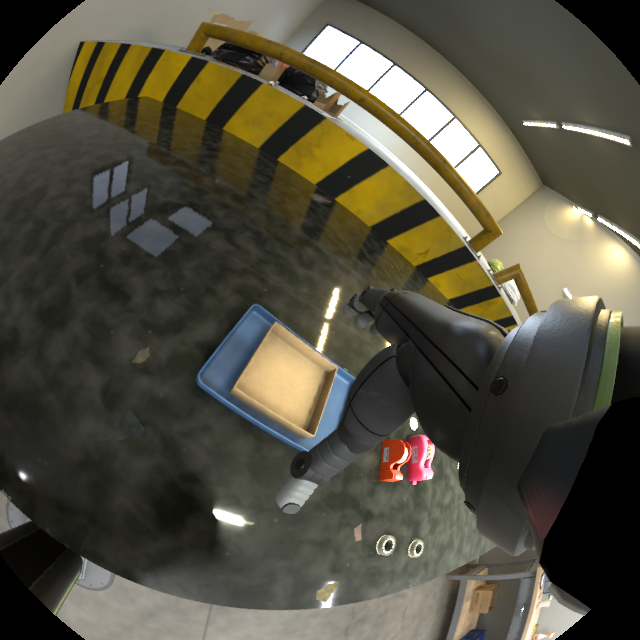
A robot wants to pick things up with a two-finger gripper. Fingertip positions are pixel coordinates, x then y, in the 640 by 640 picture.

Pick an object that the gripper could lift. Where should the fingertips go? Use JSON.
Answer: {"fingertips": [[379, 560], [388, 530]]}

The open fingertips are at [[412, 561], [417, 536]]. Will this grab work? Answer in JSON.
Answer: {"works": true}

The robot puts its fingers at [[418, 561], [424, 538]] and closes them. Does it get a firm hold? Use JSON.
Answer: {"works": false, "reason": "slips"}

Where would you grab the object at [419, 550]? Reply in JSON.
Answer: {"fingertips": [[411, 561], [417, 537]]}

